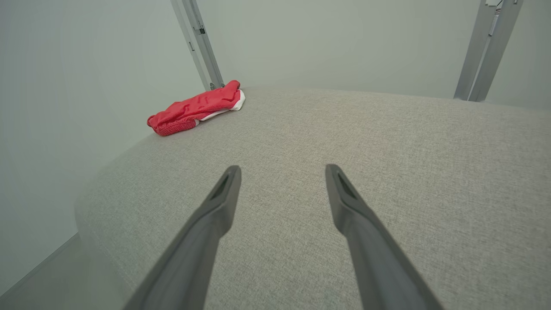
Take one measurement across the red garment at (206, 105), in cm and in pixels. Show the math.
Physical size ≈ 22.1 cm
Endpoints: (151, 127), (242, 92)
Apparent size = sqrt((242 - 151)^2 + (127 - 92)^2) = 97 px
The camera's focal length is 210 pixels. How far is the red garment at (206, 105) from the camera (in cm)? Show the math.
Distance from the camera = focal length * physical size / apparent size = 210 * 22.1 / 97 = 47.8 cm
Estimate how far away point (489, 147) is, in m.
0.240
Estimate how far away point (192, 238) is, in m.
0.068
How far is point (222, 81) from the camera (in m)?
1.101
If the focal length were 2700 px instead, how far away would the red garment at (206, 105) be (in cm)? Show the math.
Distance from the camera = focal length * physical size / apparent size = 2700 * 22.1 / 97 = 615.2 cm
